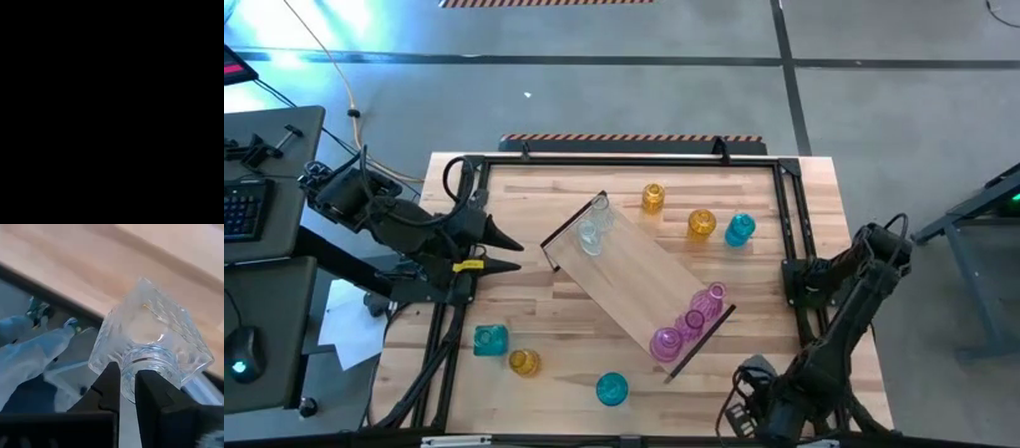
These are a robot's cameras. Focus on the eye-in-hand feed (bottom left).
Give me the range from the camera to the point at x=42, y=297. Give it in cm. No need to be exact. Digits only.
25
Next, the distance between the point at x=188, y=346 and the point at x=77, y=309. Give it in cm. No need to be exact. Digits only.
16
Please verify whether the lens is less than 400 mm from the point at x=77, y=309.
yes
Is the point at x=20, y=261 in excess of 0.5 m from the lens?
no
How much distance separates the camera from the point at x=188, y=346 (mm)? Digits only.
116
